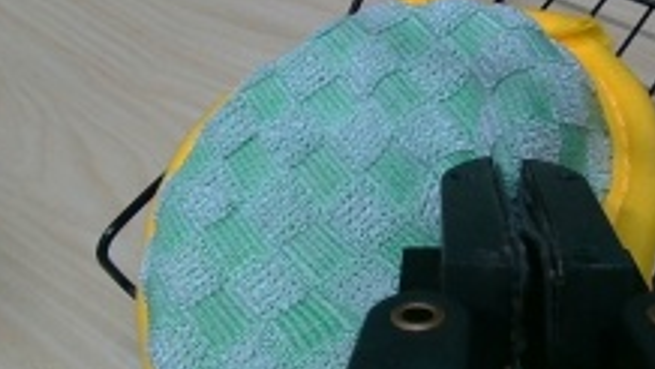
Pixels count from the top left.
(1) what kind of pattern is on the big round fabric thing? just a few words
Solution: a woven-looking checkered pattern
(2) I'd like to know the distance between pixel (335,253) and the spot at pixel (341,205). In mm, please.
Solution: 10
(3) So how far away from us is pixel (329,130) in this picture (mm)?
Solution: 133
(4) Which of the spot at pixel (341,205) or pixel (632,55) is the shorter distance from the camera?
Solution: spot at pixel (341,205)
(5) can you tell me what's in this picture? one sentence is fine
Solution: a dark gripper is over a rounded green and pale blue checked fabric item with a yellow edge, with black wire and a light wood-look surface around it.
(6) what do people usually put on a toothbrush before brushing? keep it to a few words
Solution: a bit of toothpaste
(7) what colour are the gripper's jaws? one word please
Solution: black
